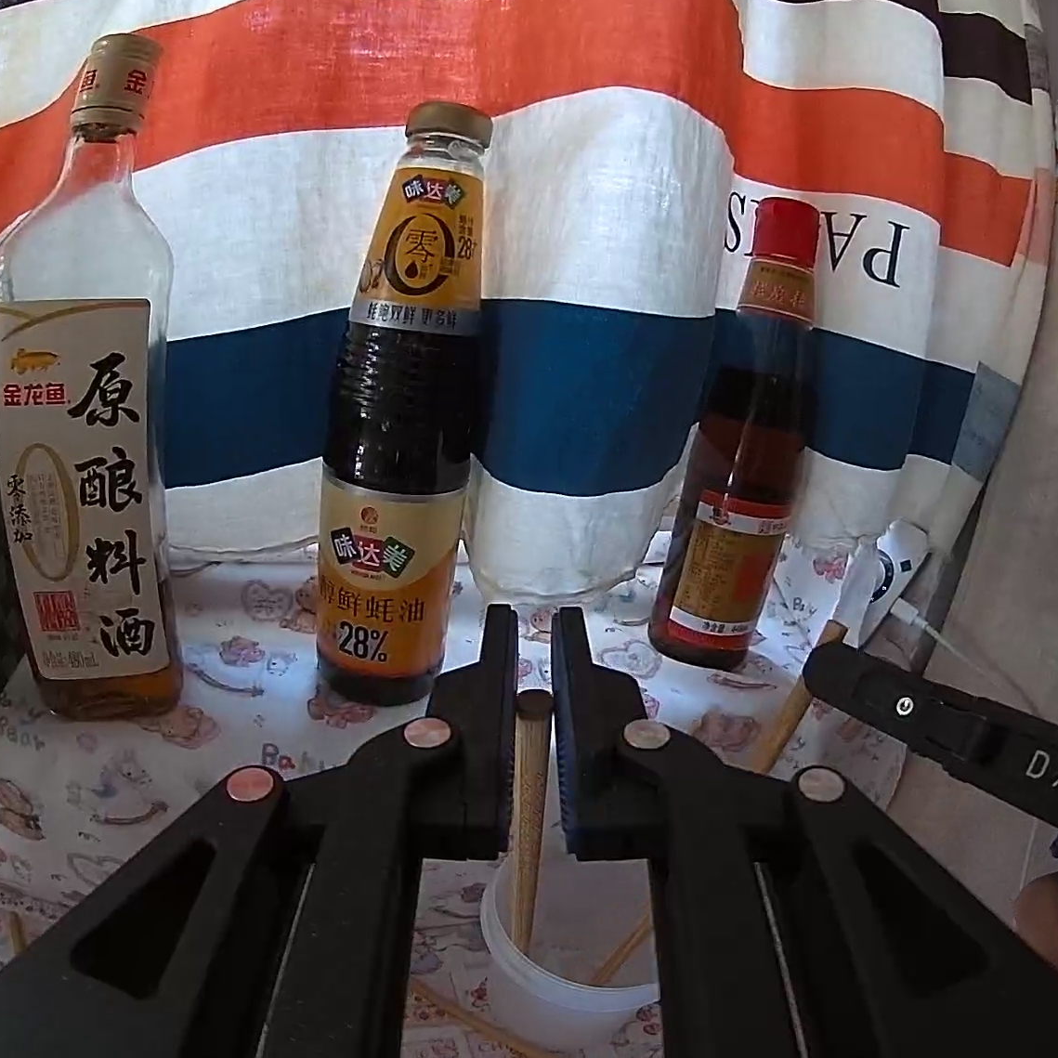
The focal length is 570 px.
**How wide is the oyster-sauce bottle near 405,431 from the gripper's point of view?**
About 5.7 centimetres.

**How much distance lies between the striped curtain near 530,41 and the oyster-sauce bottle near 405,431, point to point?**
About 15.9 centimetres.

**the striped curtain near 530,41 or the cooking-wine bottle near 84,412 nearer to camera**
The cooking-wine bottle.

